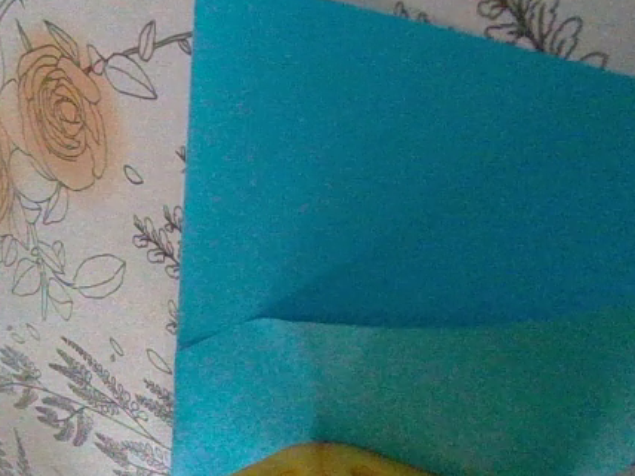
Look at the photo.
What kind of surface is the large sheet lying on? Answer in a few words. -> A pale surface with a floral pattern
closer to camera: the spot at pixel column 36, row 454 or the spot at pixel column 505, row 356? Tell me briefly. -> The spot at pixel column 505, row 356.
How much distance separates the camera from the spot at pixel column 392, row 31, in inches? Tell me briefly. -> It's roughly 2.4 inches from the lens.
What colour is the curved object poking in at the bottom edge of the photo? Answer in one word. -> Yellow
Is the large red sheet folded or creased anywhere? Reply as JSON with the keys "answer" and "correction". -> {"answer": "yes", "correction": "The large sheet is blue, not red."}
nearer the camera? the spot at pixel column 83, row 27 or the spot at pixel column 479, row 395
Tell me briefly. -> Should be the spot at pixel column 479, row 395.
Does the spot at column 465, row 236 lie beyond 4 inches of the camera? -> No
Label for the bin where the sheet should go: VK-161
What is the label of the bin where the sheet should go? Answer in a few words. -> Bin VK-161
